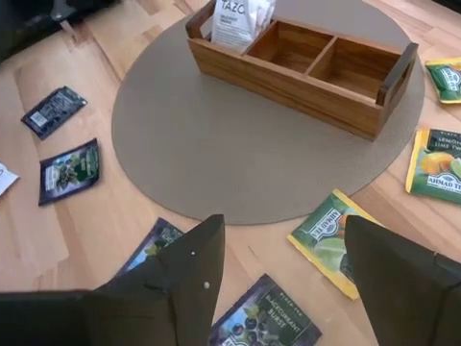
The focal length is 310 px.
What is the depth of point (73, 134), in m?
0.397
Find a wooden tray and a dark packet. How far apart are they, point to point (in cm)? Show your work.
Wooden tray: at (333, 75), depth ~ 35.4 cm
Dark packet: at (71, 169), depth ~ 36.4 cm
Gap across the image ~ 32.3 cm
Depth gap = 36.4 - 35.4 = 1.0 cm
Distance = sqrt(gap across the image**2 + depth gap**2) = sqrt(32.3**2 + 1.0**2) = 32.3 cm
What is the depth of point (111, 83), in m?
0.434
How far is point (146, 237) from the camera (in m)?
0.304
